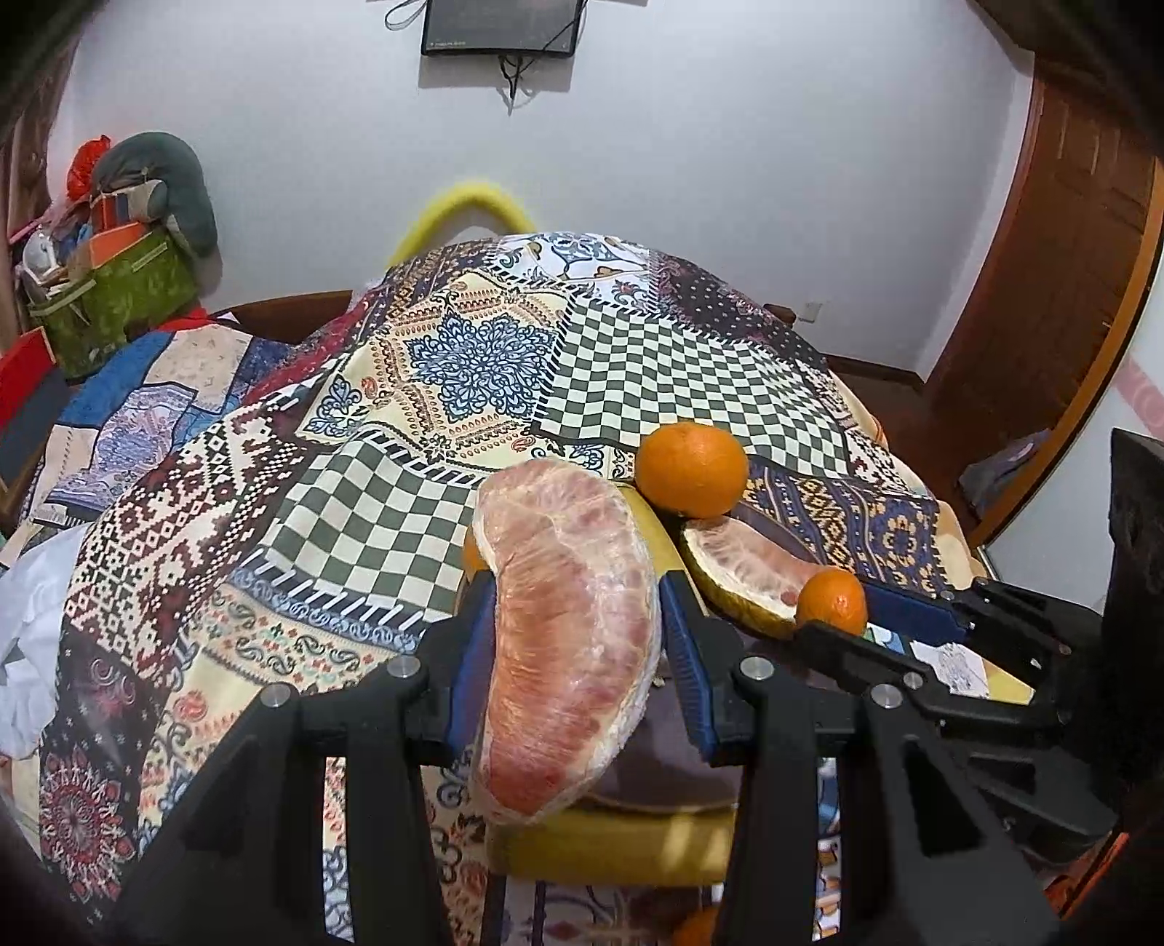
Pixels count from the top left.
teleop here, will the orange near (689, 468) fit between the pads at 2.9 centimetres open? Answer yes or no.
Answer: No.
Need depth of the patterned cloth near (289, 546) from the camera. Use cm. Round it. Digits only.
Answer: 18
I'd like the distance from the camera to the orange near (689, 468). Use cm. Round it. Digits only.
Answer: 22
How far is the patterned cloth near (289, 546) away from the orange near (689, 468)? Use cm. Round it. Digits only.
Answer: 20
